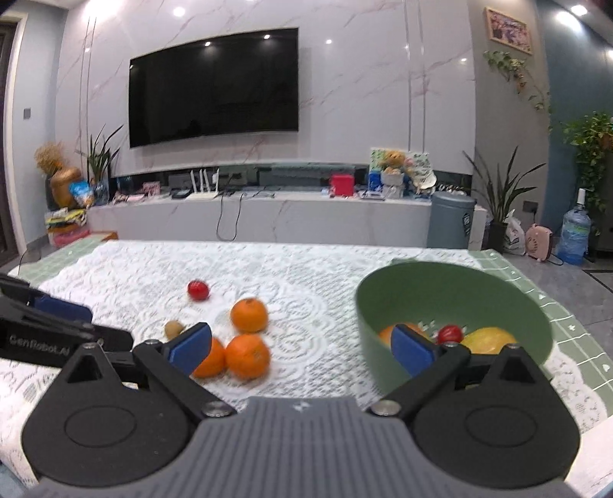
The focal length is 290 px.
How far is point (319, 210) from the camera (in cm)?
161.0
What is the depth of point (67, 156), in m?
1.811
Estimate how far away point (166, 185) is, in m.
1.912
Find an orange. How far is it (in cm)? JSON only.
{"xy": [248, 355], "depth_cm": 24.6}
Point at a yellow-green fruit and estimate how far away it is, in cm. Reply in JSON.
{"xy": [488, 339], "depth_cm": 20.9}
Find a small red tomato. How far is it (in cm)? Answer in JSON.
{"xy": [450, 332], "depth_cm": 27.7}
